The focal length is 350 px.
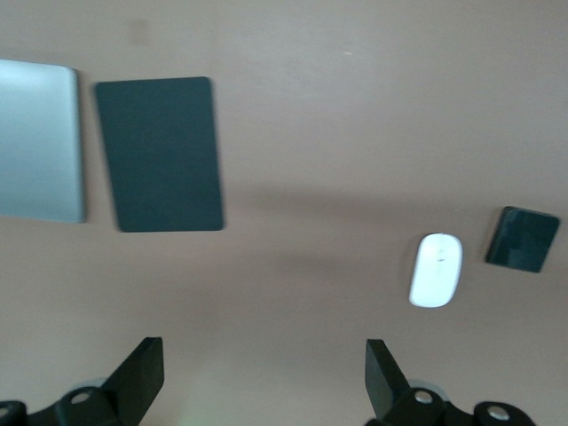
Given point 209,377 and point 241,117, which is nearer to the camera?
point 241,117

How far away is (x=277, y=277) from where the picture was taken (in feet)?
1.683

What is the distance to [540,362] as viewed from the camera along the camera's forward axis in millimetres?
528

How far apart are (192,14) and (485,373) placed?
2.197 feet

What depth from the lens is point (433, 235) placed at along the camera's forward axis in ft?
1.558

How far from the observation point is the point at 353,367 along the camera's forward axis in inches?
21.61

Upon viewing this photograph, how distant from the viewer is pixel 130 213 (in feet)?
1.632

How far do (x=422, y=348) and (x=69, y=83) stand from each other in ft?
2.066

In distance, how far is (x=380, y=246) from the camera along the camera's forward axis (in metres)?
0.492

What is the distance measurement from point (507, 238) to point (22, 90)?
67.9cm

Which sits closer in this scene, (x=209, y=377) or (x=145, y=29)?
(x=145, y=29)

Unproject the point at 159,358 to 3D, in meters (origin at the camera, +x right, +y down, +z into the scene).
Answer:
(-0.055, 0.062, 0.149)

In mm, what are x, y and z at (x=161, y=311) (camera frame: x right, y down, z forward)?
(-196, 148, 539)

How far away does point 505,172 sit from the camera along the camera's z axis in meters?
0.454

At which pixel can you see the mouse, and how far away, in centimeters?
[434,271], 48.2 centimeters

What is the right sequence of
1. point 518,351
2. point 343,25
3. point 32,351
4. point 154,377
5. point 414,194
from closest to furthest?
point 154,377, point 343,25, point 414,194, point 518,351, point 32,351

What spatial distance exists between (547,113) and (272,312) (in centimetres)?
45.8

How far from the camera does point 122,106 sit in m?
0.457
